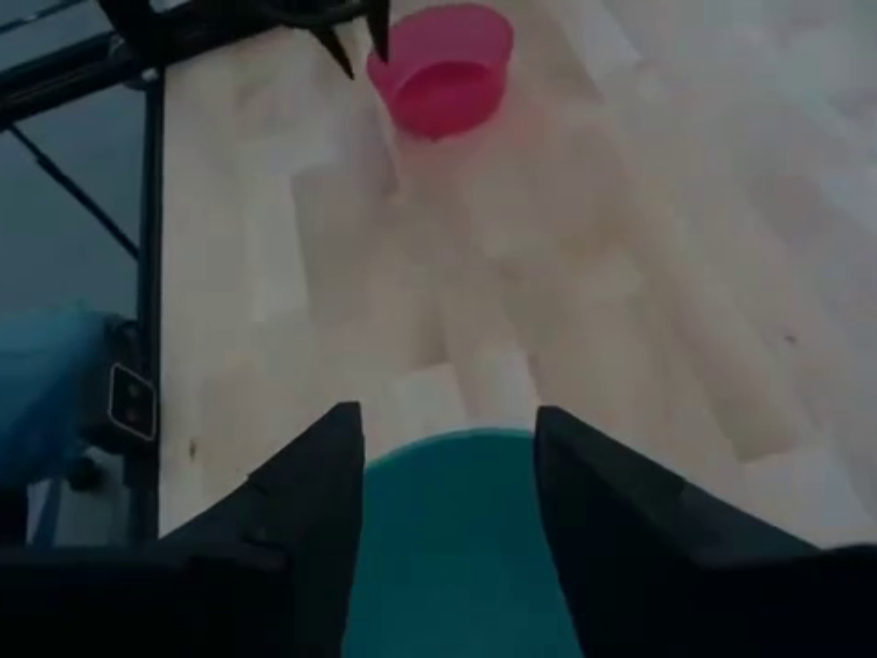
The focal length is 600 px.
Prompt: lateral/vertical alignment correction for the teal bowl seen at (x=448, y=536)
Use a full sentence.
Response: The gripper is lined up with the teal bowl seen at (x=448, y=536) once it moves 0.5 in right and 3.7 in down.

Prompt: The pink bowl seen at (x=441, y=81): nearer than 40 in to the end effector's fingertips?
Response: Yes.

Prompt: What is the forward (approach-axis) distance from the jaw tips to the teal bowl seen at (x=448, y=536)? Use a full sentence.
Response: Counting only the direction the gripper points, the teal bowl seen at (x=448, y=536) is ahead of the jaw tips by 3.3 in.

